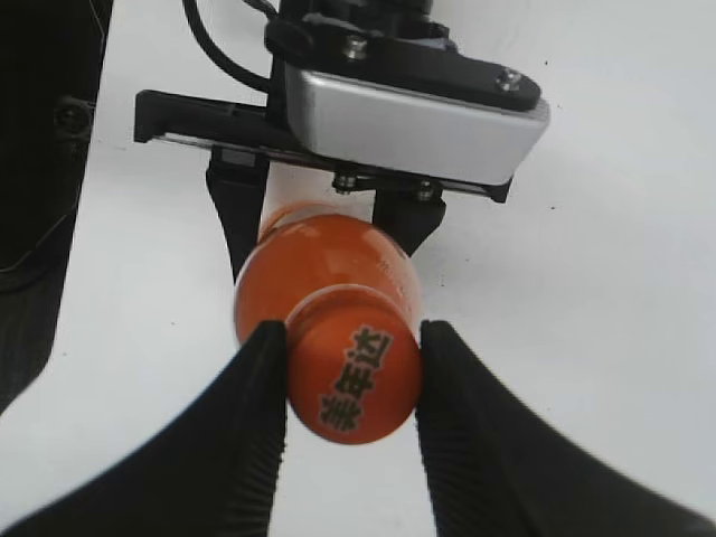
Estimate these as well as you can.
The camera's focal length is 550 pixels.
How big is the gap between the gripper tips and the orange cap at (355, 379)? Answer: The orange cap at (355, 379) is located 1.1cm from the end effector's fingertips.
